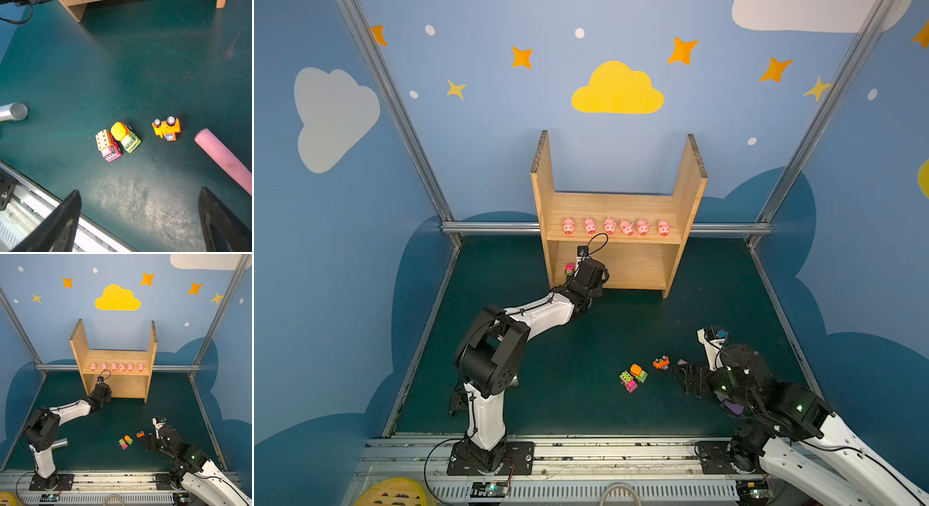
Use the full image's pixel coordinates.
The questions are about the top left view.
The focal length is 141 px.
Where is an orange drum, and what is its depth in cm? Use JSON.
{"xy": [124, 136], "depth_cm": 24.5}
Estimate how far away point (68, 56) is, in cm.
41.6
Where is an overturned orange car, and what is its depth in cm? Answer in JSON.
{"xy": [166, 128], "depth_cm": 22.6}
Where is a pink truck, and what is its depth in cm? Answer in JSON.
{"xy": [107, 145], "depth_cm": 25.2}
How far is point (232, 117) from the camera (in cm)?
21.9
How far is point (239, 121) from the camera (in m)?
0.21
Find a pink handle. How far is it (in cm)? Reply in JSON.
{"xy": [234, 166], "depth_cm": 18.1}
